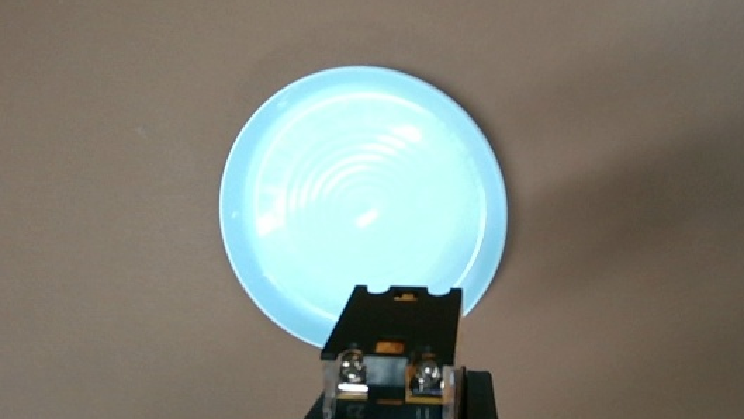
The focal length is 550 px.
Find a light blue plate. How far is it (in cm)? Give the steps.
Pixel: (362, 179)
Edge pixels: (223, 232), (498, 166)
Size in pixels = √((498 − 223)² + (232 − 166)²) = 283 px
Real size ≈ 18.3 cm
Distance = focal length × real size ÷ size in pixels = 550 × 18.3 ÷ 283 = 35.6 cm
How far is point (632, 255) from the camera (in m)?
0.35
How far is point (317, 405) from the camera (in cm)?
13.7
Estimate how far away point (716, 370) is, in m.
0.36
